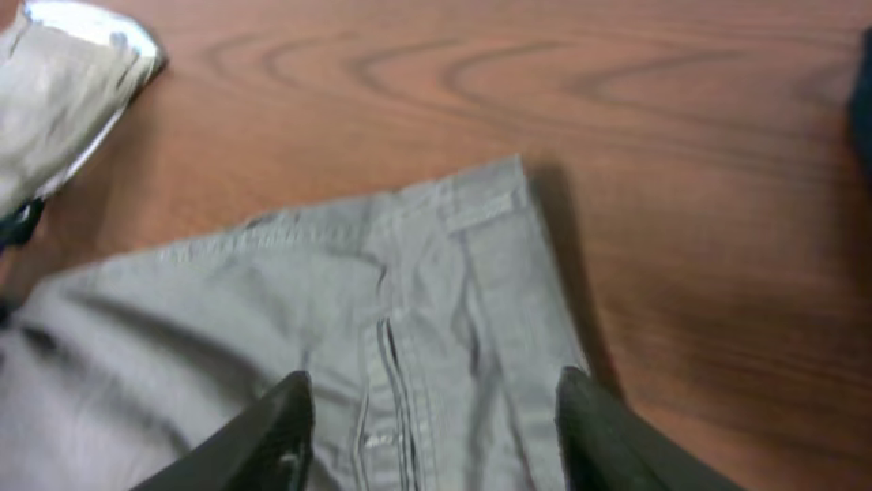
Query: Relative to the hand, does the grey shorts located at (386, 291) fall on the left or right?
Result: left
